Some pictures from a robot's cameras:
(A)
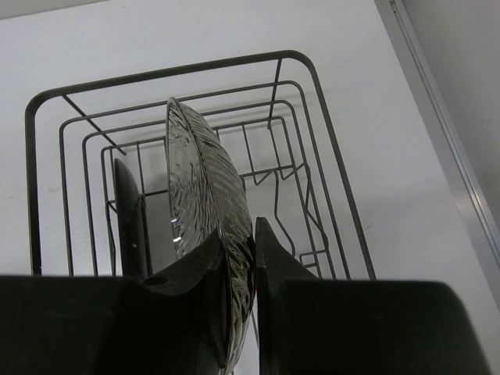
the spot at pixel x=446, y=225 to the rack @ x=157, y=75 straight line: 13.8 inches
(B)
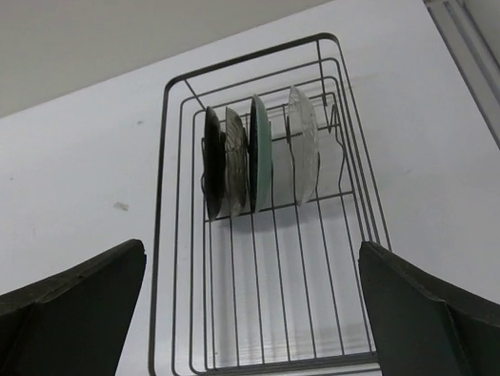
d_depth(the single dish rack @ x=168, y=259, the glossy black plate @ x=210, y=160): 4.3 inches
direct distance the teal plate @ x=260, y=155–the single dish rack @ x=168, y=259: 8.7 inches
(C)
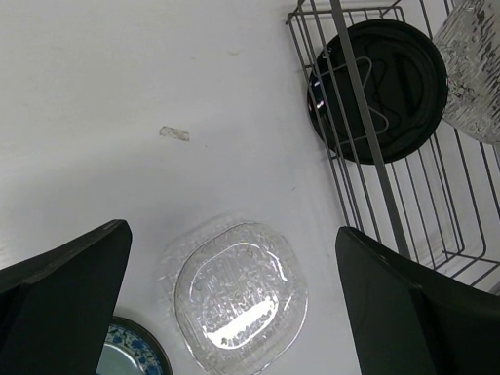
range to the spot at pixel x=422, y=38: 14.2 inches
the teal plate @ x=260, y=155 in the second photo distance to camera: 16.8 inches
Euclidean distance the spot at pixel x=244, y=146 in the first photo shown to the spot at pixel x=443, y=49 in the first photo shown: 11.7 inches
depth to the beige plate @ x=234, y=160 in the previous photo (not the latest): 17.4 inches
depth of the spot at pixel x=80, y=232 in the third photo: 12.6 inches
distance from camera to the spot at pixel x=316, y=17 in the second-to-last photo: 26.3 inches
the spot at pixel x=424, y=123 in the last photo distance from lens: 14.9 inches
